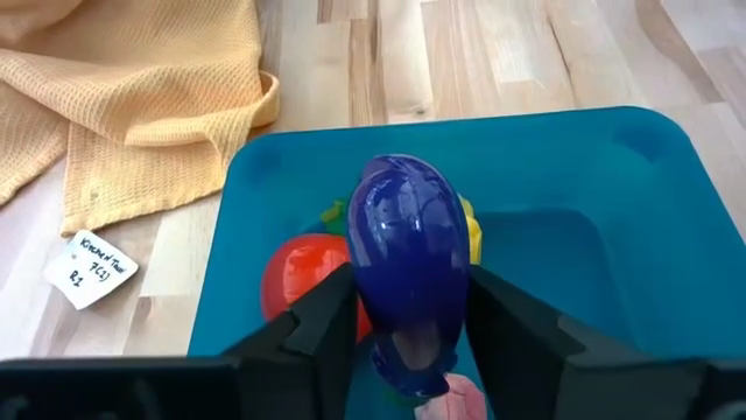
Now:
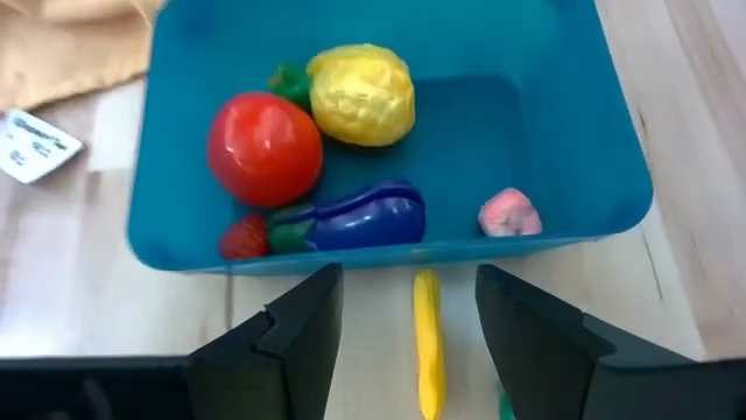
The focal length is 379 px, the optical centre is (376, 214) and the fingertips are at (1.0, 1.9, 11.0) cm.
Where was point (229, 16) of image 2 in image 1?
[299, 159]
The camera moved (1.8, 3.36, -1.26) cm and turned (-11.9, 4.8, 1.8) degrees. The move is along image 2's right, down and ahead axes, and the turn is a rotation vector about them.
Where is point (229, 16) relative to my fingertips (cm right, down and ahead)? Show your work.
In image 1: (299, 159)
Lens distortion: small
Corrected for the turn = (299, 159) rotated by (11.9, -4.8, -1.8) degrees = (257, 76)
Shift in y = 76 - 16 = 60 px
Pixels from centre = 76 - 214 = -138 px
Depth = (focal length · move down - pixels from centre · move ahead) / shift = (379 · 3.36 - (-138) · (-1.26)) / 60 = (1273.44 - 173.88) / 60 = 1099.56 / 60 = 18.3 cm
Right of the camera ≈ -7.2 cm
Down from the camera ≈ -9.7 cm
From the fingertips = (right, down, depth) - fingertips = (-7.2, -9.7, 18.3) - (1.0, 1.9, 11.0) = (-8.2, -11.6, 7.3) cm
Between the fingers? no
